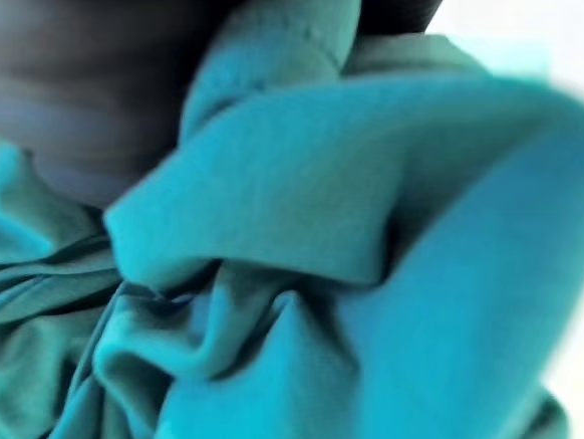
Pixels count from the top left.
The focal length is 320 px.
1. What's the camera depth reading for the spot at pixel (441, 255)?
0.070 m
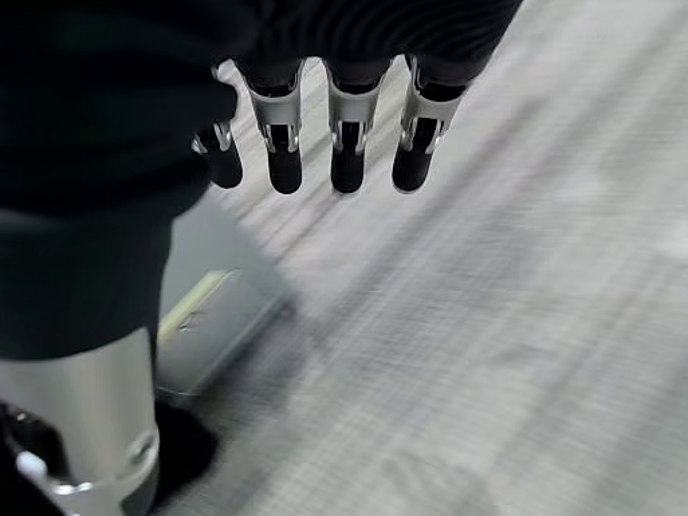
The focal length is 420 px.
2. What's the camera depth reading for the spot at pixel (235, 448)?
0.403 m
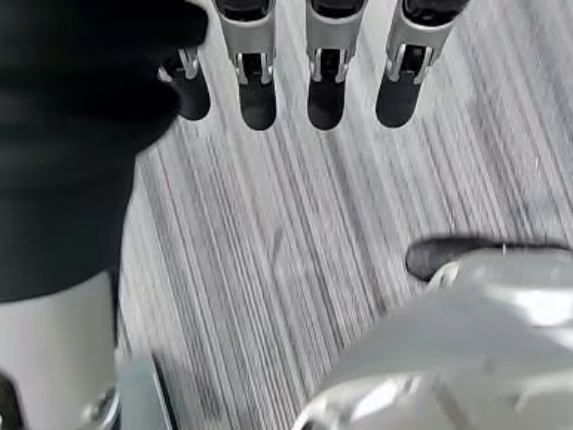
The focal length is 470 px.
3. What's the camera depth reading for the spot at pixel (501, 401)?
0.152 m
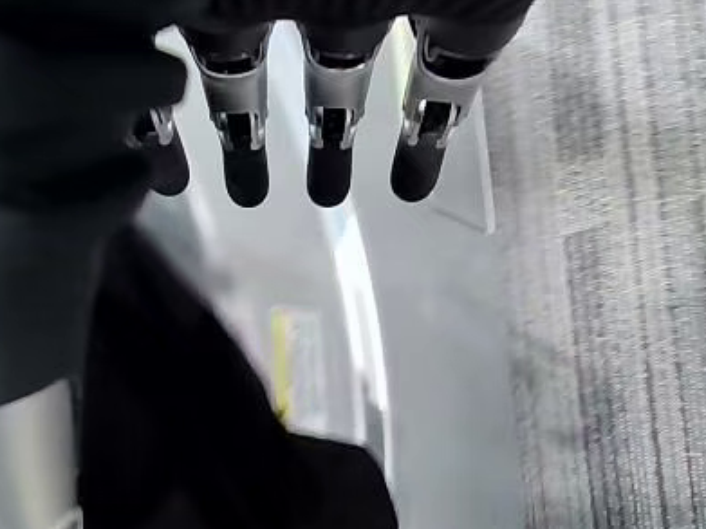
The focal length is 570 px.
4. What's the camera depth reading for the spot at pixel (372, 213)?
0.261 m
